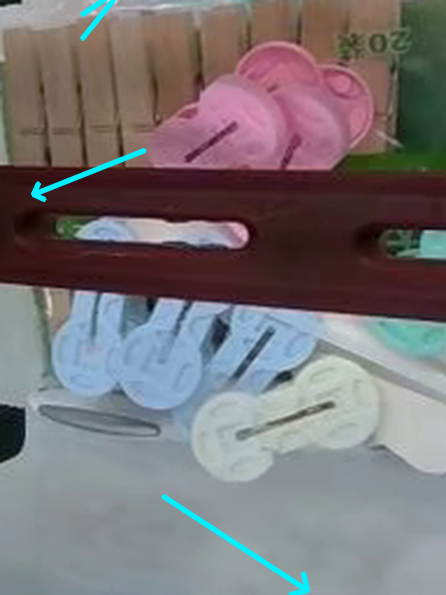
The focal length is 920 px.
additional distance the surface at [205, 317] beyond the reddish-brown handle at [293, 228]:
13.8 centimetres
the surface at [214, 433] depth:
28.1 centimetres
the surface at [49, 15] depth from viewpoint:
30.7 centimetres
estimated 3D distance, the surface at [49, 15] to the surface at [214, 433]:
15.1 centimetres
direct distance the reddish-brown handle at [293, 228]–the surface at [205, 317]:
14.0 centimetres
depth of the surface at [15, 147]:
31.0 centimetres
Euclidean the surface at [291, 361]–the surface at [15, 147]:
11.9 centimetres
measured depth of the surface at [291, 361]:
28.0 centimetres
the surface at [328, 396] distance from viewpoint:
28.0 centimetres
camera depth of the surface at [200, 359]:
28.2 centimetres
